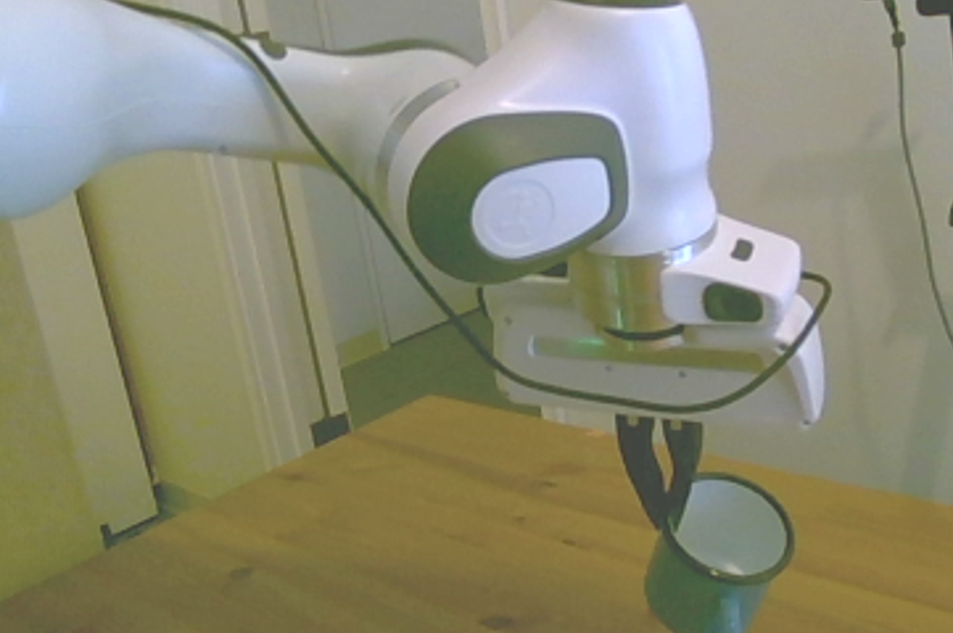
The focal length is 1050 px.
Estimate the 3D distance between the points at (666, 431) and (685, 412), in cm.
2.5
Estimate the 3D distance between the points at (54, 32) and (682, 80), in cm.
27.3
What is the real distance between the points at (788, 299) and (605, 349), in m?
0.120
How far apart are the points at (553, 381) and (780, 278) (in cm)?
16.0
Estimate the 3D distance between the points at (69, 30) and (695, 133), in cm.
28.3
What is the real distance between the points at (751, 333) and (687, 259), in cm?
5.5
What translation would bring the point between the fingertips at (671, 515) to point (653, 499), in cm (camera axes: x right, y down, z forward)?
-1.3, -1.4, -1.6
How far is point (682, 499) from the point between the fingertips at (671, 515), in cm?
2.9
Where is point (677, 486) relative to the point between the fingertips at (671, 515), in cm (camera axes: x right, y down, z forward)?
0.1, -2.4, -2.8
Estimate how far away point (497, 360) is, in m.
0.644
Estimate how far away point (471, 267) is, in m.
0.495
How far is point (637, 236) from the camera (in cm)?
54.1
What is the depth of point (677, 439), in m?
0.638
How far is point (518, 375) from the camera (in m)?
0.644
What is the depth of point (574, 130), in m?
0.485
